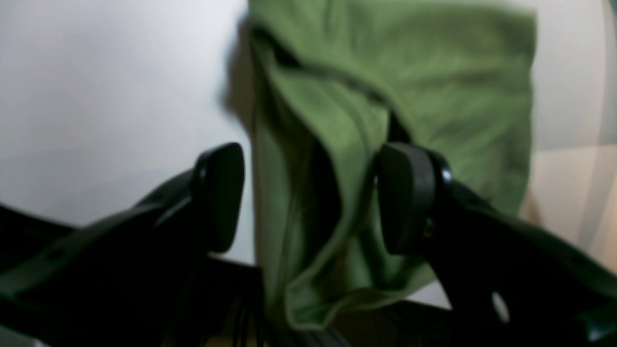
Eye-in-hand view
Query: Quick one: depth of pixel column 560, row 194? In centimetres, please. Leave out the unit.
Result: 28.5
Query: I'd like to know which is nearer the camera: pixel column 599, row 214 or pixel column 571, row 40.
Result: pixel column 571, row 40
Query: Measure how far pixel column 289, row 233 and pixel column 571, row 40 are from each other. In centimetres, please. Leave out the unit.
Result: 36.6
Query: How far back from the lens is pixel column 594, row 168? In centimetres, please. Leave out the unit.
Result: 30.9
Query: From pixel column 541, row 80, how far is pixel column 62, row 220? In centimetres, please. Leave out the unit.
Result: 38.6
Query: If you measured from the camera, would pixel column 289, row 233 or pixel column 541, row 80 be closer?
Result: pixel column 289, row 233
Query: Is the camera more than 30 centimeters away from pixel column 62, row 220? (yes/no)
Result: no
